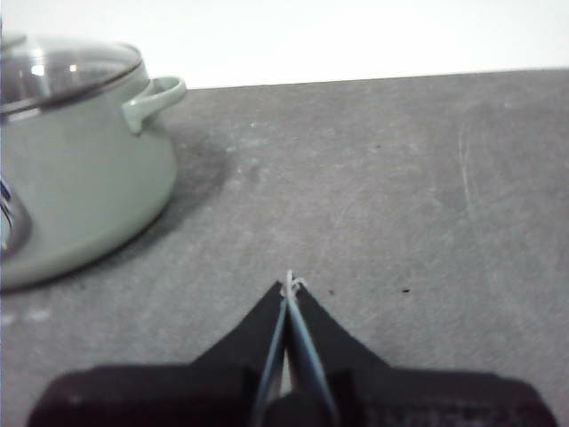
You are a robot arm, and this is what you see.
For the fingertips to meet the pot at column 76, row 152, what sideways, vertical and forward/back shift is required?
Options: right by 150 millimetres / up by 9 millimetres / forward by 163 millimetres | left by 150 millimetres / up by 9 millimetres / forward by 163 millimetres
left by 150 millimetres / up by 9 millimetres / forward by 163 millimetres
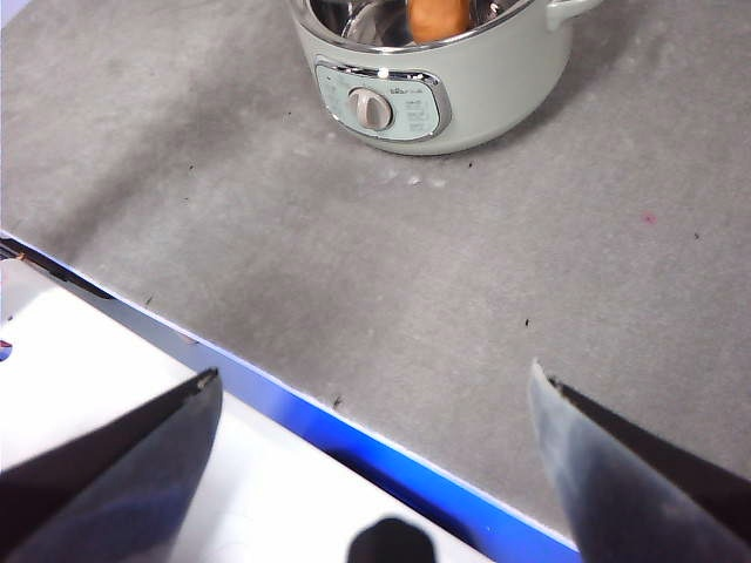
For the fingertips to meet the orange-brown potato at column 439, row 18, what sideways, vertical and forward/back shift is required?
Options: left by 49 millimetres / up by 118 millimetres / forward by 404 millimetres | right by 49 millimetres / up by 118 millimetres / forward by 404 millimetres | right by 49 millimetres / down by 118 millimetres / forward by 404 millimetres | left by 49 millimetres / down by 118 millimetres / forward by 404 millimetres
right by 49 millimetres / up by 118 millimetres / forward by 404 millimetres
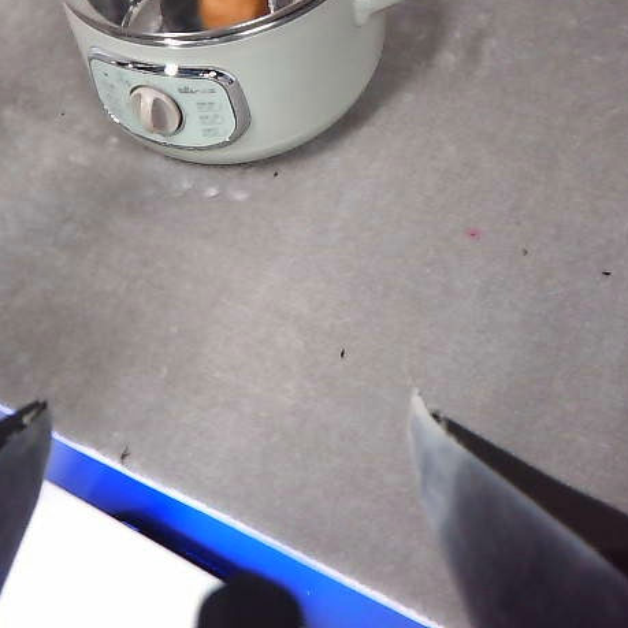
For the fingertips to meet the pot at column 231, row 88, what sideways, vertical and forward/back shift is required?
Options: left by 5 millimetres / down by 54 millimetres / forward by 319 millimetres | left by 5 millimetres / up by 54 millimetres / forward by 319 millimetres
left by 5 millimetres / up by 54 millimetres / forward by 319 millimetres
